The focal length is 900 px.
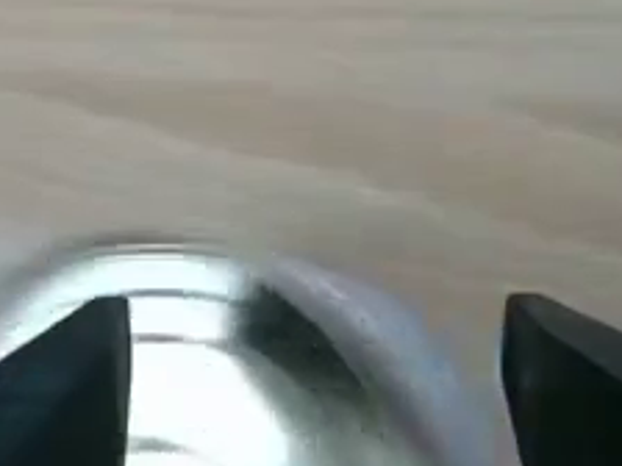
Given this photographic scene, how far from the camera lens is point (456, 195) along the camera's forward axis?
0.157 meters

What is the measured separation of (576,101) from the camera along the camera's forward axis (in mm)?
151

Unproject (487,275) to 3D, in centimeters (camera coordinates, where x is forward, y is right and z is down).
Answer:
(15.5, 2.9, 0.7)

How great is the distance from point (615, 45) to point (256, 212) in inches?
2.71

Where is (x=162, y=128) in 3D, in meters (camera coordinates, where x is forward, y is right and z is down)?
(0.179, -0.030, -0.021)

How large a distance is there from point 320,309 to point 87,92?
2.71 inches

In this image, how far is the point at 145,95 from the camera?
0.595ft

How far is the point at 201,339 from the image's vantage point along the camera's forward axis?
17.4 cm

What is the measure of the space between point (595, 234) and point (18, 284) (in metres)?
0.117

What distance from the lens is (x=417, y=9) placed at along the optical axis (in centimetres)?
16.1

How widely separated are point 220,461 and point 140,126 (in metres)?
0.068

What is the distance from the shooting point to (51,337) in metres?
0.090

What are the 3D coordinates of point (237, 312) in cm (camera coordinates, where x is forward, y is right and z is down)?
(17.1, -1.4, 1.5)

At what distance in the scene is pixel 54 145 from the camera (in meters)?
0.189

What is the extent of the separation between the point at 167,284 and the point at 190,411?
2.5 cm

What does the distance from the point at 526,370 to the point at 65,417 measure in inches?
2.03

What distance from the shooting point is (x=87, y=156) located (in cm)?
18.6

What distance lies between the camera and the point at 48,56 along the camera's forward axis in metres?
0.191
